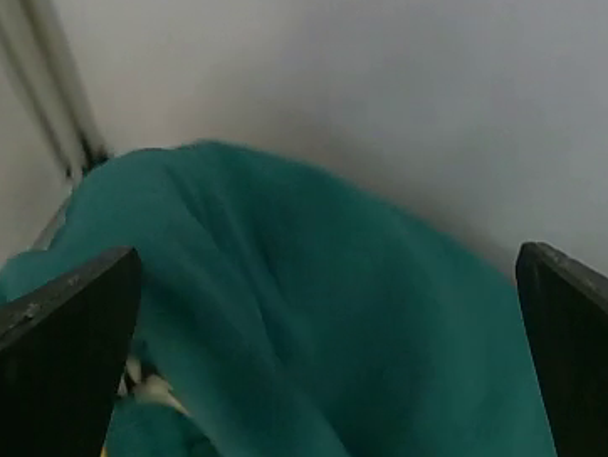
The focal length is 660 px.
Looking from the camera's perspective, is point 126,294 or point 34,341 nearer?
point 34,341

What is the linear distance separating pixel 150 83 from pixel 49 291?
1.070 ft

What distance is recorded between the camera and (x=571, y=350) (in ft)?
0.381

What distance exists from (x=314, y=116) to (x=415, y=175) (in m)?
0.067

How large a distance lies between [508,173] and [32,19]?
0.968 ft

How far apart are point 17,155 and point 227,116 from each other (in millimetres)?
169

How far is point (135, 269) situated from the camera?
0.496 feet

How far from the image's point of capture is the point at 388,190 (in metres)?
0.399

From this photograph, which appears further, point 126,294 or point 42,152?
point 42,152

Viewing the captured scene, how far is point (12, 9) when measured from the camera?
15.07 inches

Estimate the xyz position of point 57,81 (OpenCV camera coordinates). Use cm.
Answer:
(-16.9, -10.1, 44.9)

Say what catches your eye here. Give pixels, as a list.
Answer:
- green shorts (330, 346)

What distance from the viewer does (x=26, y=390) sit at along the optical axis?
9.8cm

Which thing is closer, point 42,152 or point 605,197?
point 605,197

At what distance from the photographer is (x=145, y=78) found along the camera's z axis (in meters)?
0.417

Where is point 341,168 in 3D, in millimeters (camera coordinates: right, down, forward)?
(22, -37, 402)

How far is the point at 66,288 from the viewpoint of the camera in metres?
0.118

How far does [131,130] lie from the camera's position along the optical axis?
1.595 feet
